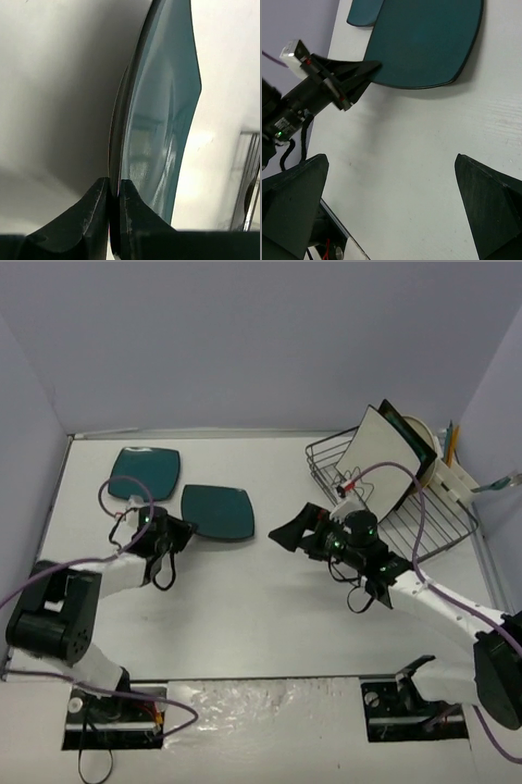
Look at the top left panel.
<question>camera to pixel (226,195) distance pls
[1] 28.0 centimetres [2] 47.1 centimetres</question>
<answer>2</answer>
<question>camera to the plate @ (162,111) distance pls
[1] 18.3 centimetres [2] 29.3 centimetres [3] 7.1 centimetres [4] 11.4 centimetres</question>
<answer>1</answer>
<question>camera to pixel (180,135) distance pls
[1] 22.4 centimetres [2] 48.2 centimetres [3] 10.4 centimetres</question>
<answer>1</answer>
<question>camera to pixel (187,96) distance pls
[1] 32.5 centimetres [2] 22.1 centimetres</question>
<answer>2</answer>
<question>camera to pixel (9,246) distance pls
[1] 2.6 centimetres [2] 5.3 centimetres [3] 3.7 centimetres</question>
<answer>3</answer>
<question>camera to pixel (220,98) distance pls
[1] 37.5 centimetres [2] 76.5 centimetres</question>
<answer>1</answer>
